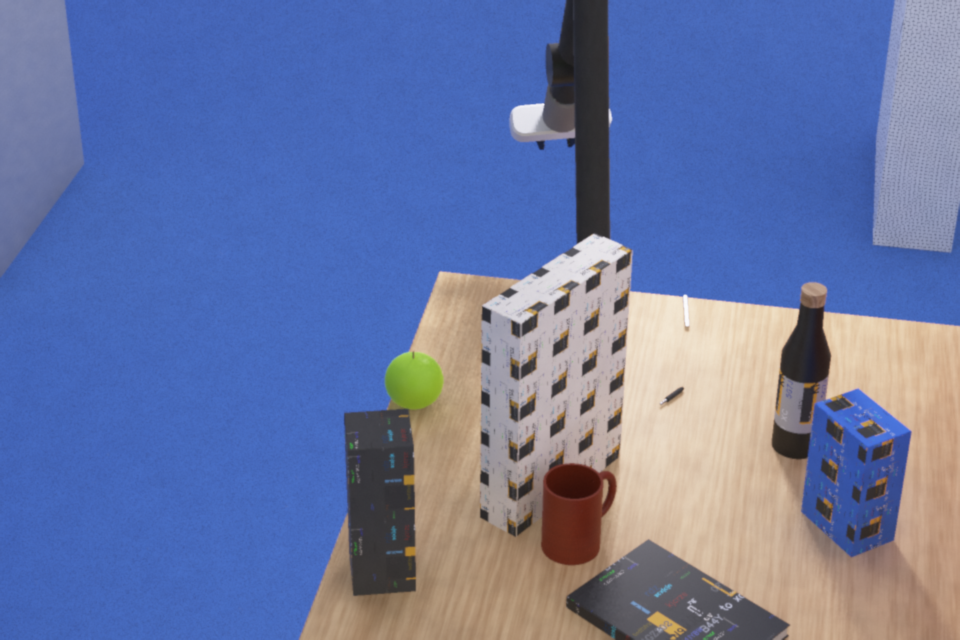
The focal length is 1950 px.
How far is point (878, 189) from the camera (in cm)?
460.1
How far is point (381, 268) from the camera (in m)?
4.496
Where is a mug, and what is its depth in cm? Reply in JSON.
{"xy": [574, 512], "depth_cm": 220.0}
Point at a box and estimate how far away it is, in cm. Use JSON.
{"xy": [552, 377], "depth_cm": 221.3}
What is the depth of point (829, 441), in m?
2.232
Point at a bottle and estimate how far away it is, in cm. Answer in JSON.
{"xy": [802, 376], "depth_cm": 234.4}
